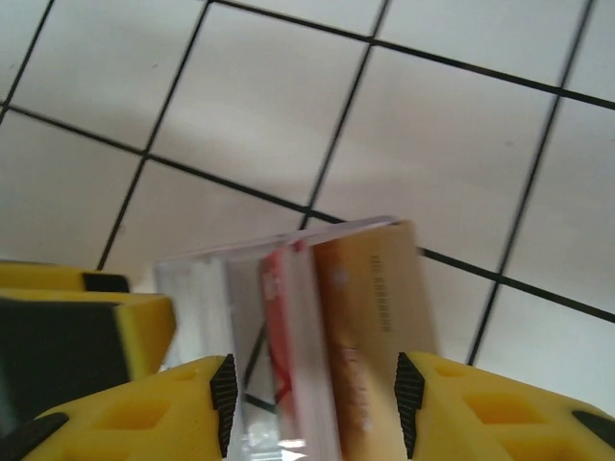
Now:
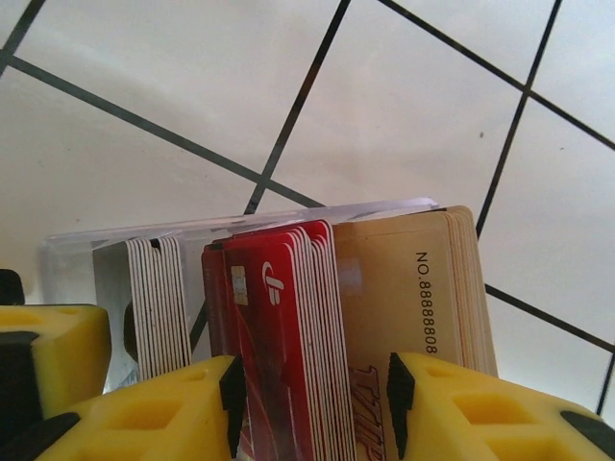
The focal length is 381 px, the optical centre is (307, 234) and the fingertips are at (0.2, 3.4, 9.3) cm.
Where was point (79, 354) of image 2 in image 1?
[150, 324]
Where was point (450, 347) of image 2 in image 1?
[402, 327]
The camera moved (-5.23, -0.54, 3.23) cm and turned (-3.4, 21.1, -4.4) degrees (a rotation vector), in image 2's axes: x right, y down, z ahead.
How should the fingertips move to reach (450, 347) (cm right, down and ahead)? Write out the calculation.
Same point in image 1: (402, 327)
Lens distortion: small
Corrected for the turn = (402, 327) rotated by (3.4, -21.1, 4.4) degrees = (253, 303)
Shift in x = 253 - 450 = -197 px
Pixels from centre = 253 - 307 = -54 px
Depth = (focal length × move right - pixels from centre × move ahead) / shift = (381 × (-5.23) - (-54) × 3.23) / (-197) = (-1992.63 - (-174.42)) / (-197) = -1818.21 / (-197) = 9.2 cm
Right of the camera = (x - centre x) × depth / focal length = (450 - 307) × 9.2 / 381 = 3.5 cm
Down from the camera = (y - centre y) × depth / focal length = (347 - 234) × 9.2 / 381 = 2.7 cm
Offset = (right, down, depth) - fingertips = (3.5, 2.7, 9.2) - (0.2, 3.4, 9.3) = (3.3, -0.7, -0.1) cm
Would closing now pinch that exact spot? maybe
